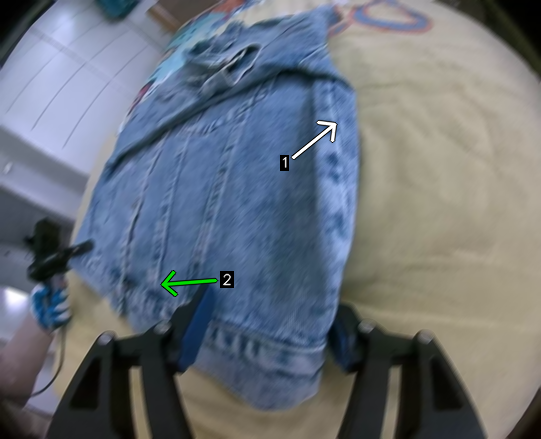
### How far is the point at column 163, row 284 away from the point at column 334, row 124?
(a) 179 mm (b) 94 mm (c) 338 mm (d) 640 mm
a

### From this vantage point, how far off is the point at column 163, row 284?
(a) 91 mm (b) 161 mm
b

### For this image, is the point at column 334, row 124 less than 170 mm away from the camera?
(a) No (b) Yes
b

